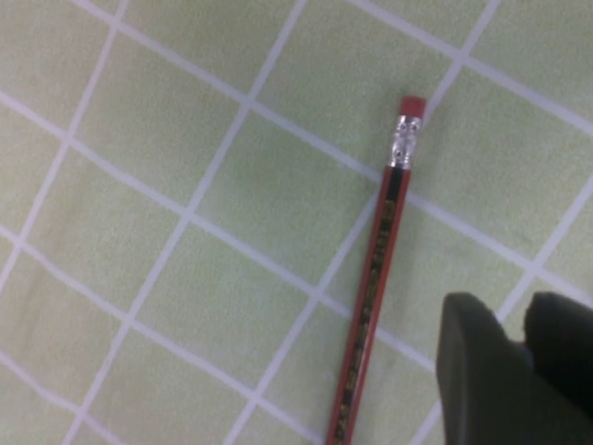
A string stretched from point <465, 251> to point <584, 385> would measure 7.3 cm.
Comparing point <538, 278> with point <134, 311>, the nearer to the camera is point <538, 278>.
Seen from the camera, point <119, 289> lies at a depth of 19.2 cm.
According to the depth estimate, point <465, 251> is 16.7 cm from the camera.
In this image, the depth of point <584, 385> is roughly 9.7 cm.
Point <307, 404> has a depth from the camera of 18.1 cm.
